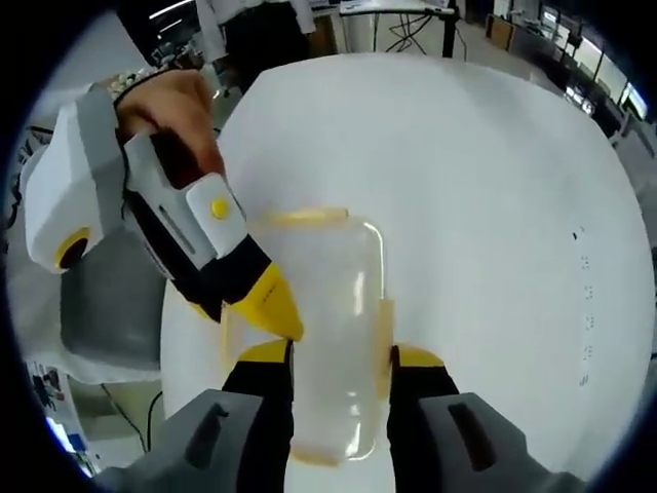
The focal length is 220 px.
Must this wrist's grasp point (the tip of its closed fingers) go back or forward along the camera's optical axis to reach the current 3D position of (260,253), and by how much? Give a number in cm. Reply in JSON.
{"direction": "back", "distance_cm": 3.9}

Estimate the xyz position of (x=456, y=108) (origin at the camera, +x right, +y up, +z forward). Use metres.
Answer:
(0.198, 0.235, 0.264)

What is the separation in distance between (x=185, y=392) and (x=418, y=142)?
1.499 ft

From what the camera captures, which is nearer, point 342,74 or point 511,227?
point 511,227

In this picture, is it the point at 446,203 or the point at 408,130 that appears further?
the point at 408,130

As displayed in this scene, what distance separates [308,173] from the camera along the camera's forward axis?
0.257 meters

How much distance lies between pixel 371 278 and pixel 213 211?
159 mm

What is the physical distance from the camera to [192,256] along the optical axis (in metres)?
0.074

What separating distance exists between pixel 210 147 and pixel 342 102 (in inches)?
11.96

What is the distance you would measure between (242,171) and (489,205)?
1.081 feet

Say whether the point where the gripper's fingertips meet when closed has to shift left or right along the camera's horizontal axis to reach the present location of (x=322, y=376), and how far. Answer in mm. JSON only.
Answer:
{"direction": "left", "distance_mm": 25}

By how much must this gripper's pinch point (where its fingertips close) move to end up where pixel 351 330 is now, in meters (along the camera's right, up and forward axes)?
(0.002, -0.018, 0.062)

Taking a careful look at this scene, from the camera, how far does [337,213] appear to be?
0.231 m

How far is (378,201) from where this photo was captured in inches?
8.96

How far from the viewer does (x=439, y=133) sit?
0.249 metres

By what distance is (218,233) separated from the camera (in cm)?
7.3

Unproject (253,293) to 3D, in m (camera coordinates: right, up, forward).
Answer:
(-0.036, -0.019, 0.088)

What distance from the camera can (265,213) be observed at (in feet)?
0.814

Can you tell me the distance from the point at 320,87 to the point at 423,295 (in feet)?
1.296

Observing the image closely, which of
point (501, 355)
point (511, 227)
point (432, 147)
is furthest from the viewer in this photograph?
point (432, 147)

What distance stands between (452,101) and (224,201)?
39.3 cm

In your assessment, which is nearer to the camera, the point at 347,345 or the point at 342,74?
the point at 347,345

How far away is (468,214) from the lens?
205 mm

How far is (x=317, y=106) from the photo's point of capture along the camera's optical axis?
0.307 m

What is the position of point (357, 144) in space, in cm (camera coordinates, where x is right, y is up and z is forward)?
(2.7, 13.8, 26.0)

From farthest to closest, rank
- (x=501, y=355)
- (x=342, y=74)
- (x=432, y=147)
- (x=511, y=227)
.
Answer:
(x=342, y=74), (x=432, y=147), (x=511, y=227), (x=501, y=355)

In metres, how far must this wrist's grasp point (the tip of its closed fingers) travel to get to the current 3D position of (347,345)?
0.066
